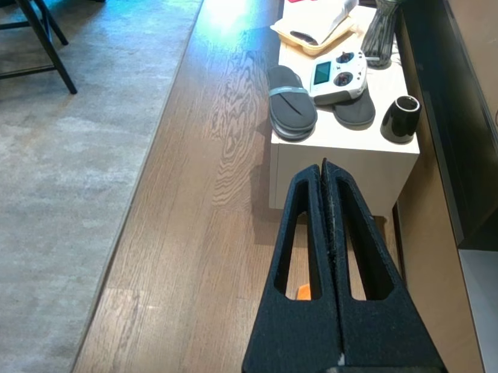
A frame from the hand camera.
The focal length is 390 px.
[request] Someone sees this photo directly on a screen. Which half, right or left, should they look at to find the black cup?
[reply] right
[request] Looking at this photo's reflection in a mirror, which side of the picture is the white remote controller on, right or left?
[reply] left
